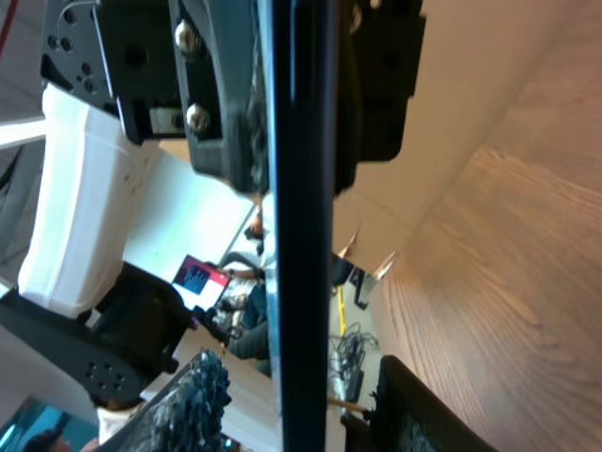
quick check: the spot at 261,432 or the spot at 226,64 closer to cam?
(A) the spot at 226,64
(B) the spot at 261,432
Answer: A
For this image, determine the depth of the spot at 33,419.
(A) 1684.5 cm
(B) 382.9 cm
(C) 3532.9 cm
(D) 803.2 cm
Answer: B
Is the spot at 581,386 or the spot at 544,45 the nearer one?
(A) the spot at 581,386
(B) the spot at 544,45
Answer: A
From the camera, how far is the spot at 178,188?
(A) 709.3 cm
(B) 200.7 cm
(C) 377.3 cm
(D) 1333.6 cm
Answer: C
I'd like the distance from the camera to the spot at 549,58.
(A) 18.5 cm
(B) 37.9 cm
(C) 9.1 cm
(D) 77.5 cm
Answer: D
